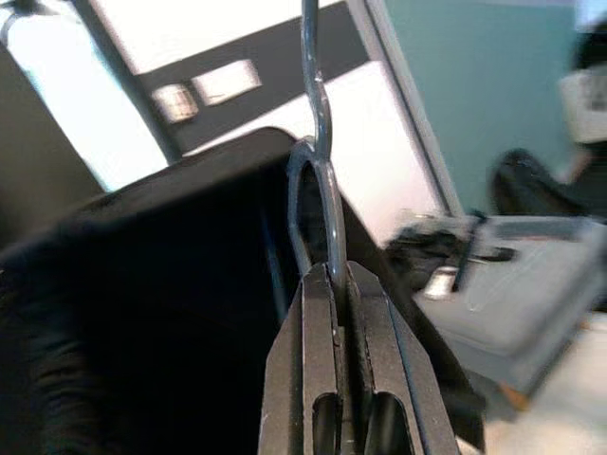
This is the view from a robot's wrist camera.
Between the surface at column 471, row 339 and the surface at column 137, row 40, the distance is 106 centimetres.
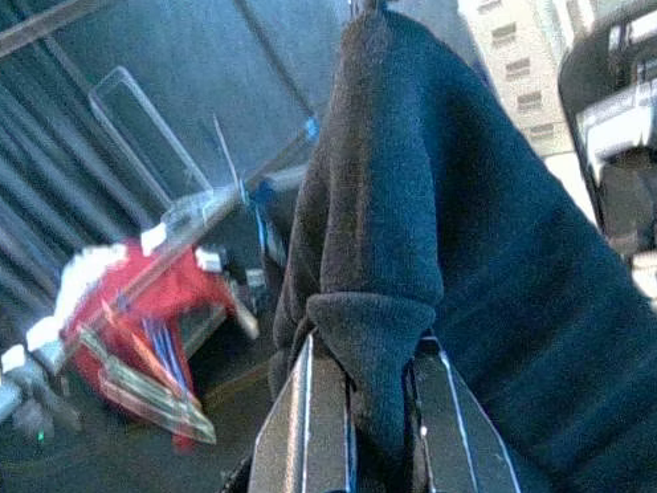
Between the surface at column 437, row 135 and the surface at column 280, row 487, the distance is 7 centimetres.
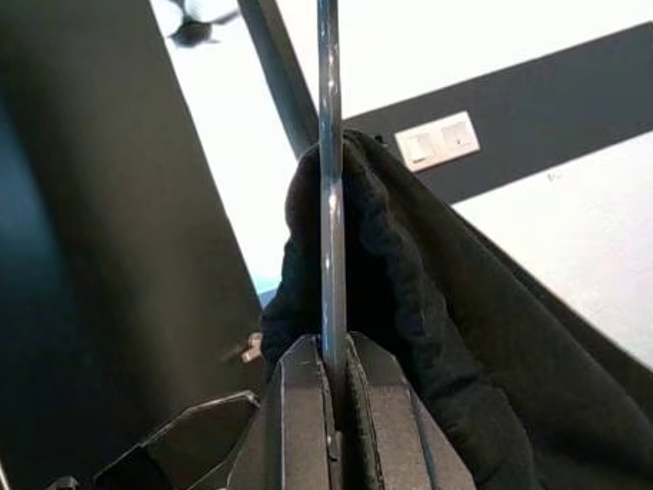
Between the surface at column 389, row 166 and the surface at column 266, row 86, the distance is 105 centimetres.
